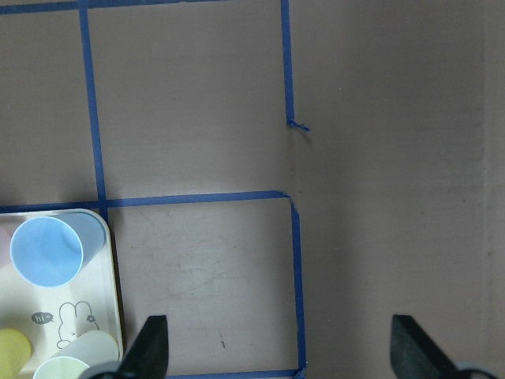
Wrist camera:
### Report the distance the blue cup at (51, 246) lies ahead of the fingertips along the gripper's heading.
27.1 cm.

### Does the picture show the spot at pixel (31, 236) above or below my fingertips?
Above.

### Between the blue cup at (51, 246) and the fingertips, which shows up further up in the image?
The blue cup at (51, 246).

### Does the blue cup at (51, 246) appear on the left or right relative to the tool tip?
Left.

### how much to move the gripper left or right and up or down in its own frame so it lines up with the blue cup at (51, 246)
25.6 cm left / 4.0 cm down.

